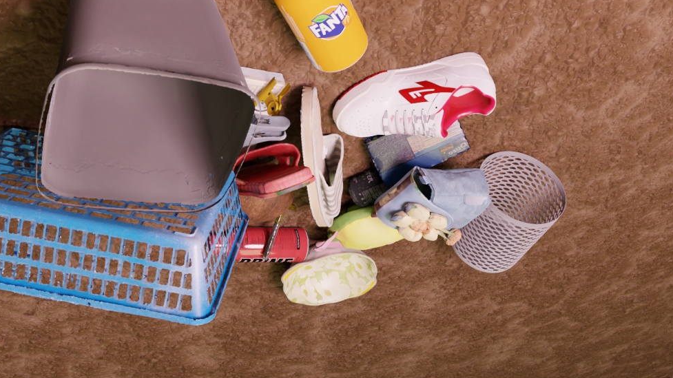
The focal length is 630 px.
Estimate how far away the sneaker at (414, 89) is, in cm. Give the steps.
Edges: (333, 121), (494, 84)
Actual span across the view ≈ 23.9 cm
Span in the image = √((494 − 333)² + (121 − 84)²) = 165 px
Distance from the camera = focal length × actual span ÷ span in the image = 630 × 23.9 ÷ 165 = 91.3 cm
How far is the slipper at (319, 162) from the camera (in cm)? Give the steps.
Edges: (314, 86), (321, 227)
Actual span across the view ≈ 21.4 cm
Span in the image = √((321 − 314)² + (227 − 86)²) = 141 px
Distance from the camera = focal length × actual span ÷ span in the image = 630 × 21.4 ÷ 141 = 95.6 cm
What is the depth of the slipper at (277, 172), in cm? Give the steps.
Edges: (238, 189), (309, 168)
Actual span across the view ≈ 10.5 cm
Span in the image = √((309 − 238)² + (189 − 168)²) = 74 px
Distance from the camera = focal length × actual span ÷ span in the image = 630 × 10.5 ÷ 74 = 89.4 cm
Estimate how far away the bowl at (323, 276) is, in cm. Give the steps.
Edges: (280, 280), (377, 271)
Actual span across the view ≈ 19.3 cm
Span in the image = √((377 − 280)² + (280 − 271)²) = 97 px
Distance from the camera = focal length × actual span ÷ span in the image = 630 × 19.3 ÷ 97 = 125.4 cm
